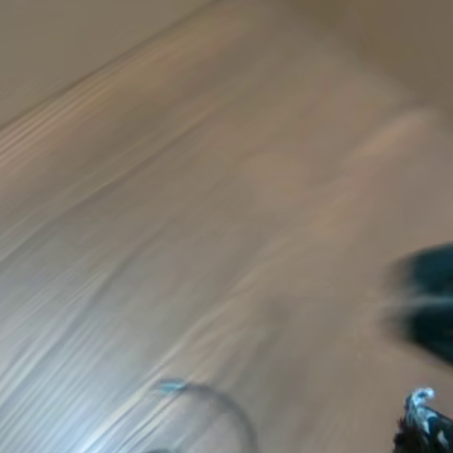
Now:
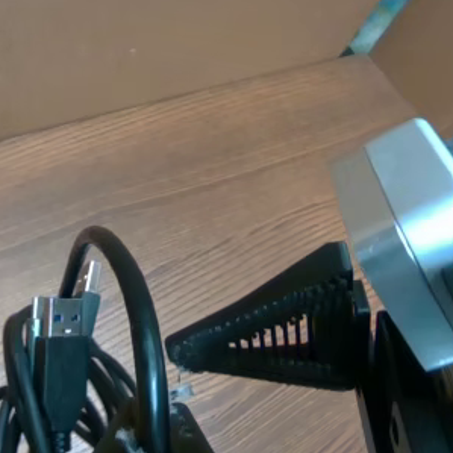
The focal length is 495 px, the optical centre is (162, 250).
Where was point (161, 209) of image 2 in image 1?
[105, 201]
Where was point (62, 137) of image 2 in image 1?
out of view
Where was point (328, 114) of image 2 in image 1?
[236, 54]
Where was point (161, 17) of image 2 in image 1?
[42, 1]
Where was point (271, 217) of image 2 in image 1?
[216, 174]
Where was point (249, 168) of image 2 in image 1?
[178, 132]
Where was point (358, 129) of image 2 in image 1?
[269, 61]
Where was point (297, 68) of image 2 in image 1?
[192, 16]
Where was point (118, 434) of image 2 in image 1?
on the gripper
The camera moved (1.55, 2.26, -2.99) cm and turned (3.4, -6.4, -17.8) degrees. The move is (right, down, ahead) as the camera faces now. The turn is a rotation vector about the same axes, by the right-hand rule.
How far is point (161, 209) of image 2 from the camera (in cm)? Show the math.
In image 1: (105, 201)
Lens distortion: small
With the camera's turn undone = (105, 201) rotated by (-3.4, 6.4, 17.8) degrees = (173, 224)
Shift in y = 224 - 209 = 15 px
Pixels from centre = 224 - 250 = -26 px
Depth = (focal length × move down - pixels from centre × move ahead) / shift = (495 × 2.26 - (-26) × (-2.99)) / 15 = (1118.7 - 77.74) / 15 = 1040.96 / 15 = 69.4 cm
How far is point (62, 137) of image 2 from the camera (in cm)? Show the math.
In image 1: out of view, so can't triangulate
Depth by eye ≈ 70.9 cm
